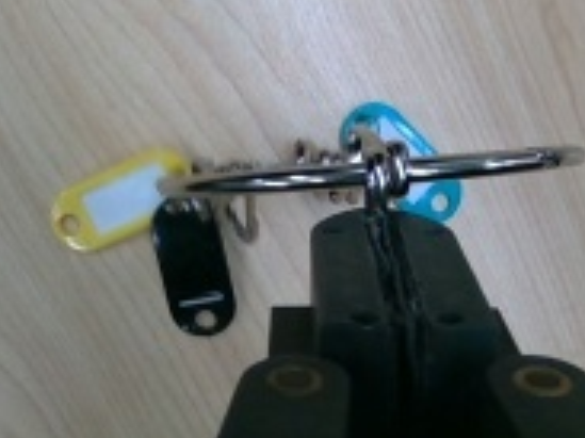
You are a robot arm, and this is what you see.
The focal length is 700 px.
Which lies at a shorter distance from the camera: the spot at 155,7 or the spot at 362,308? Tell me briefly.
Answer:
Looks like the spot at 362,308.
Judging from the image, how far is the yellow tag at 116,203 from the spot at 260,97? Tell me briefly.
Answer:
Somewhere around 5.7 cm.
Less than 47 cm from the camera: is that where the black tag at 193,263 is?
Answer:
yes
